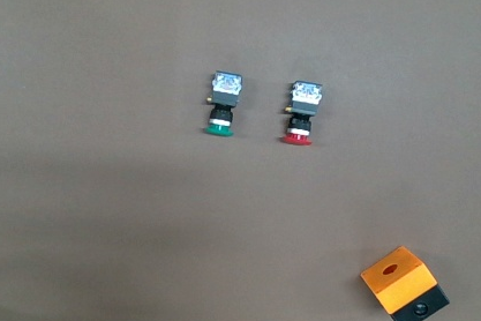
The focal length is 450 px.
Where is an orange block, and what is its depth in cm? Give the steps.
Pixel: (398, 278)
Edges: (375, 295), (422, 262)
Size in the image = sqrt((422 - 375)^2 + (295 - 262)^2) = 57 px
Actual size: about 7.1 cm
Distance = focal length * actual size / size in the image = 450 * 7.1 / 57 = 56.1 cm
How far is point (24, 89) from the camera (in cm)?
59.1
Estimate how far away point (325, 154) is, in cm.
60.0
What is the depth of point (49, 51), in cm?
58.1
